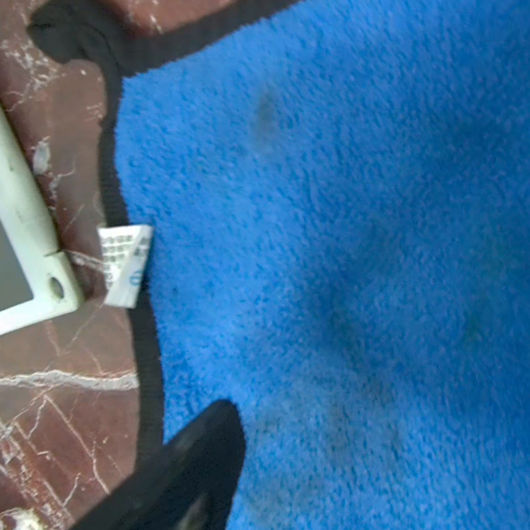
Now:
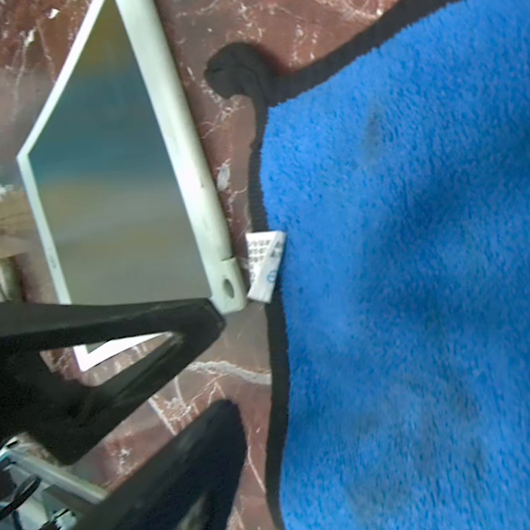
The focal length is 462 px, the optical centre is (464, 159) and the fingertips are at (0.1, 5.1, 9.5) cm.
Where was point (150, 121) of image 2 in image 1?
out of view
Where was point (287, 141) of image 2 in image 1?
[151, 120]
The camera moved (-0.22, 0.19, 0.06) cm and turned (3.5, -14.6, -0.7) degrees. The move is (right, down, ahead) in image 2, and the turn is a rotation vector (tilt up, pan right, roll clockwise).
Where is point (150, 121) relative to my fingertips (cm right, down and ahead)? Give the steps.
Match in image 1: out of view, so can't triangulate
Estimated depth ≈ 20.9 cm
Right of the camera = (x − centre x) × depth / focal length = (150 − 464) × 20.9 / 462 = -14.2 cm
Down from the camera = (y − centre y) × depth / focal length = (121 − 159) × 20.9 / 462 = -1.7 cm
From the fingertips = (right, down, depth) − fingertips = (-14.2, -1.7, 20.9) − (0.1, 5.1, 9.5) = (-14.3, -6.8, 11.4) cm
Between the fingers? no
